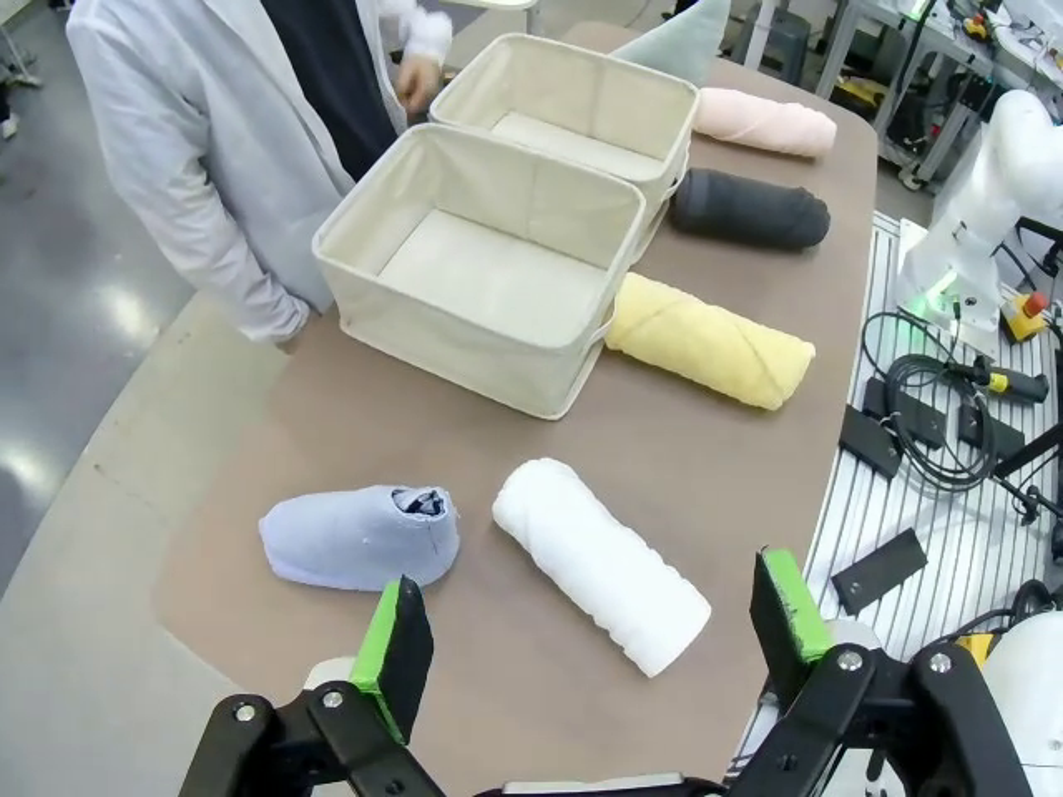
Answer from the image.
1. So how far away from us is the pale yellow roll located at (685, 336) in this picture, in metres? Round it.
0.59 metres
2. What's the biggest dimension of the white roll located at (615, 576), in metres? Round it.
0.21 metres
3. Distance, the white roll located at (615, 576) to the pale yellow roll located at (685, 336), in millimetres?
254 millimetres
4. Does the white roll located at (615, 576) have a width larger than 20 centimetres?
nope
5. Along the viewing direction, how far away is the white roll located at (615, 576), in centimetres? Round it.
47 centimetres
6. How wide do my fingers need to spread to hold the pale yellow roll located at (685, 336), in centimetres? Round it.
8 centimetres
